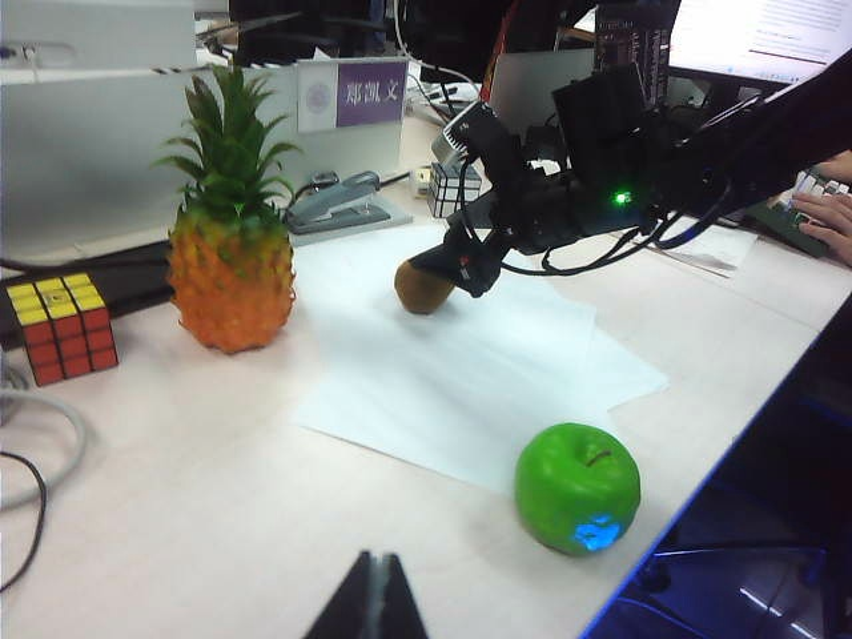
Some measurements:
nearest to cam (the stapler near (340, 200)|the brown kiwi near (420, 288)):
brown kiwi
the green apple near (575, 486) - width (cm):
7.8
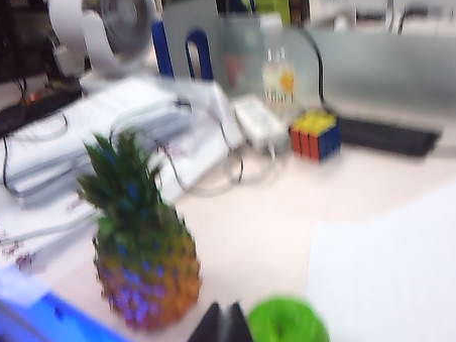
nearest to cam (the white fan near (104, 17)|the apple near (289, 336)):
apple
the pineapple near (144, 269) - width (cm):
8.7
